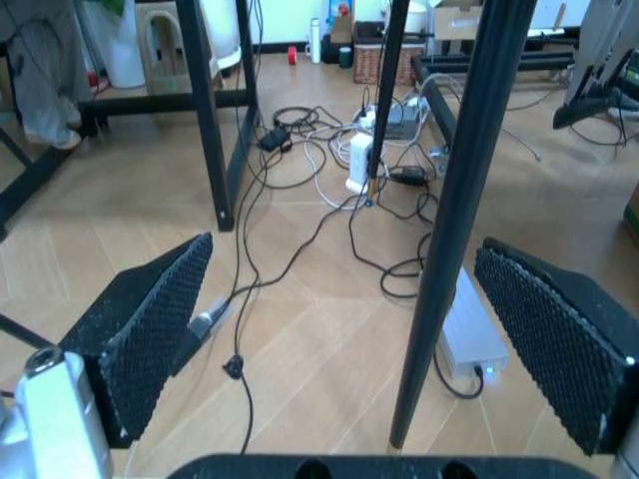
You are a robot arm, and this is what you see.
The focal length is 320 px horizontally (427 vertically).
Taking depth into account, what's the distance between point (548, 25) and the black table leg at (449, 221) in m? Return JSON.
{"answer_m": 2.42}
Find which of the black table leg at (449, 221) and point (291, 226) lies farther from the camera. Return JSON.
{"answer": "point (291, 226)"}
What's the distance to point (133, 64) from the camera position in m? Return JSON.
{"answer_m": 2.07}
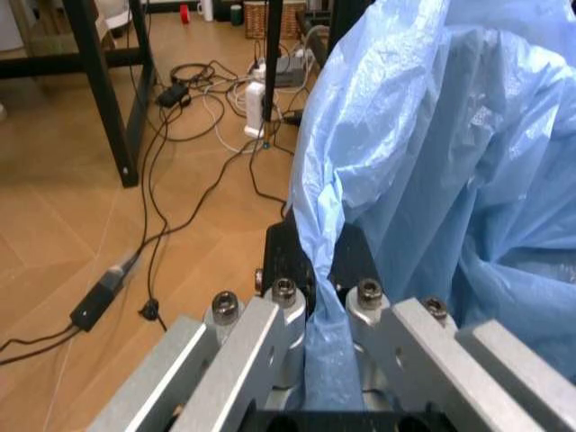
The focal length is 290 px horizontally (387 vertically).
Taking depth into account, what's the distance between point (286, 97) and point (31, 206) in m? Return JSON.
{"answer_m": 1.12}
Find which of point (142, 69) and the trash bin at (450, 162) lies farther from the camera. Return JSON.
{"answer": "point (142, 69)"}
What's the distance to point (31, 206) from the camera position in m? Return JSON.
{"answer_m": 1.02}
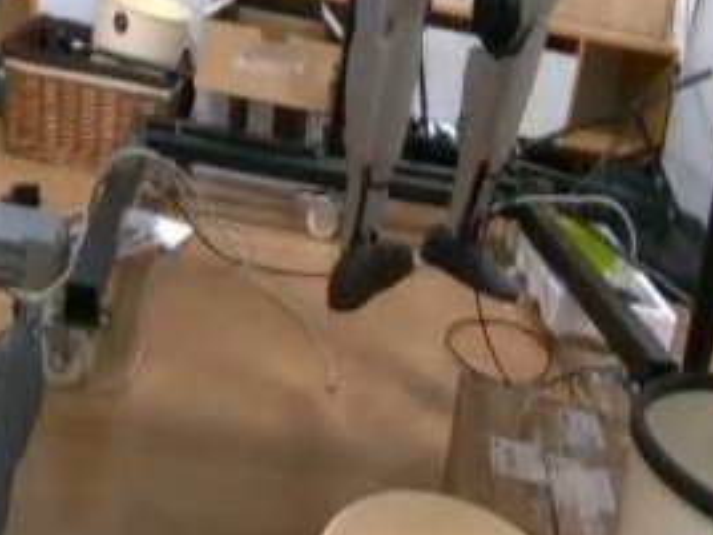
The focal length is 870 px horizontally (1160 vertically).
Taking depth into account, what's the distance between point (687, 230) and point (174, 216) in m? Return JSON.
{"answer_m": 1.35}
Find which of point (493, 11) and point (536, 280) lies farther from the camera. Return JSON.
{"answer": "point (536, 280)"}
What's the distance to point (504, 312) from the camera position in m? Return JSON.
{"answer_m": 1.95}
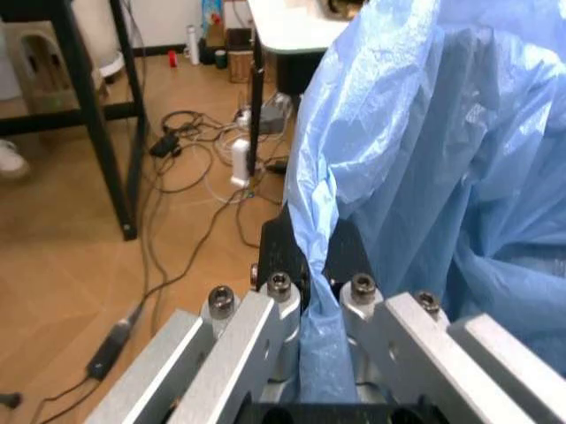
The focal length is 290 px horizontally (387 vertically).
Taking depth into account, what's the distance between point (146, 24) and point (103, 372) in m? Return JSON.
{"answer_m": 2.21}
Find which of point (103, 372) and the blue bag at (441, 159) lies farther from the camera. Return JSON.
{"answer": "point (103, 372)"}
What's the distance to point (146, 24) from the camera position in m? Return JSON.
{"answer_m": 2.34}
